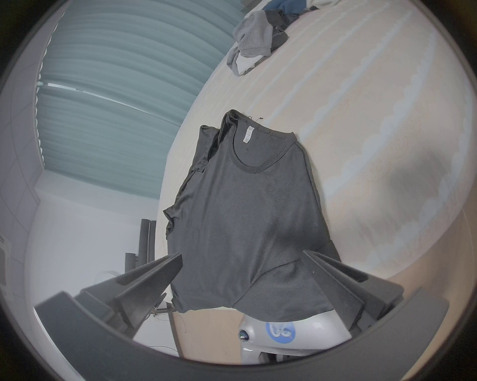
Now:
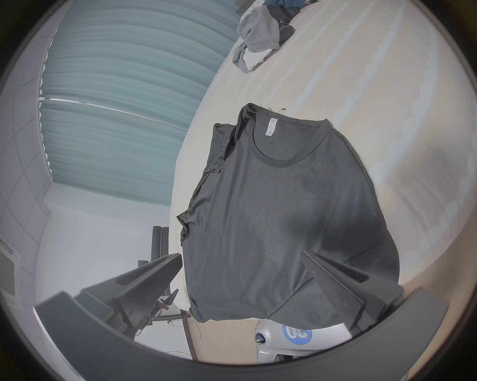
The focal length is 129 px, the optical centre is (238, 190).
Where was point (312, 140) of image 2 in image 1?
[278, 151]
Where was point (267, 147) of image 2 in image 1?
[242, 153]
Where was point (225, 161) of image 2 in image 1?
[208, 162]
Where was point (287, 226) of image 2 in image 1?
[249, 226]
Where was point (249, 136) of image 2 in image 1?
[230, 140]
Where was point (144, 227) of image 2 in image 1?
[133, 220]
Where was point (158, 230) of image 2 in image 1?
[146, 223]
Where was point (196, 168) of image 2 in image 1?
[184, 165]
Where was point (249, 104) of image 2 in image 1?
[232, 110]
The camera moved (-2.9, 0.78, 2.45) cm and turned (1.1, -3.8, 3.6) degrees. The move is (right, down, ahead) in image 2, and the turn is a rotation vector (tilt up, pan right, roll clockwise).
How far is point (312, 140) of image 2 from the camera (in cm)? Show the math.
In image 1: (278, 151)
Lens distortion: too large to triangulate
Depth by eye ≈ 13.8 cm
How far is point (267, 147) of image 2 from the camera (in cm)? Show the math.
In image 1: (242, 153)
Lens distortion: small
With the camera's turn undone = (242, 153) rotated by (-1.1, 3.8, -3.6) degrees = (248, 155)
Disparity in x = 248 - 267 = -19 px
Pixels from centre = 248 - 238 = 10 px
Depth = (focal length × move right - pixels from centre × move ahead) / disparity = (129 × (-2.9) - 10 × 2.45) / (-19) = (-374.1 - 24.5) / (-19) = -398.6 / (-19) = 21.0 cm
